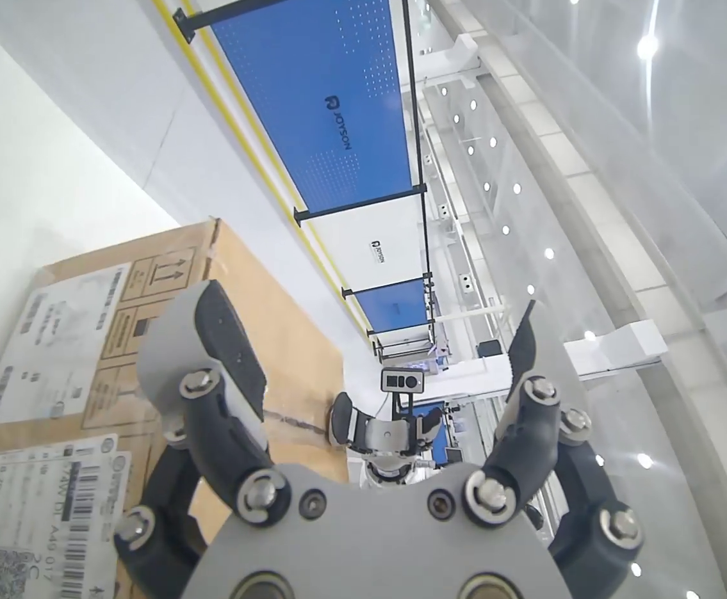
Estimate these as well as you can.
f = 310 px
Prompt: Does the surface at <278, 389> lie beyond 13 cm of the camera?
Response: Yes

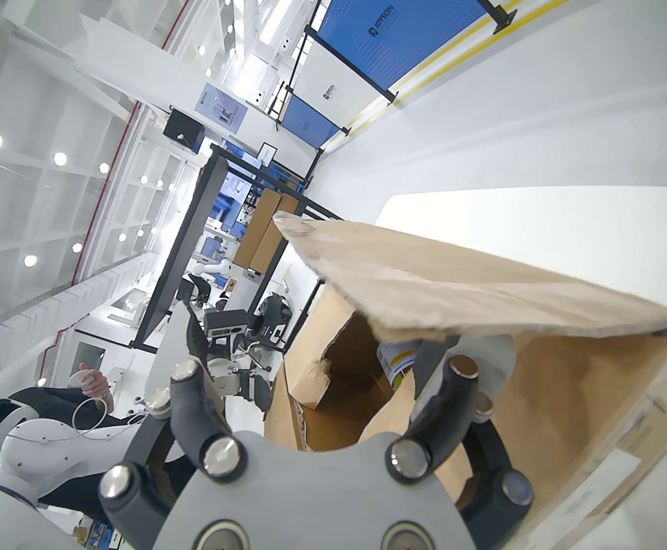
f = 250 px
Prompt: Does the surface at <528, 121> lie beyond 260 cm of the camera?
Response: No

